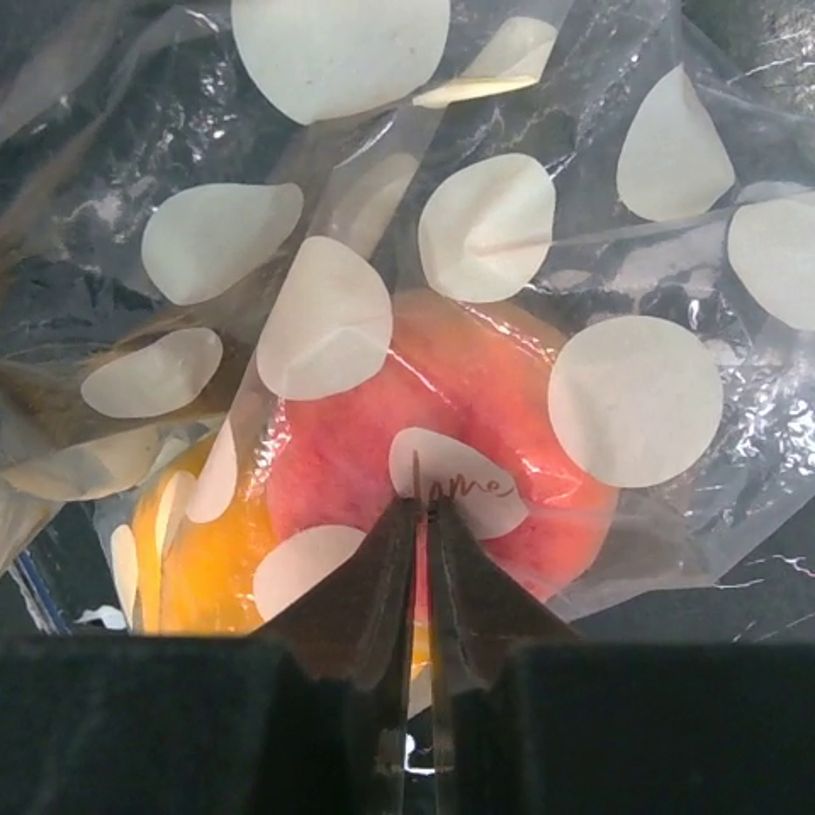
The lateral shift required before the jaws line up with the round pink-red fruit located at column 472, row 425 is 1 cm to the right.
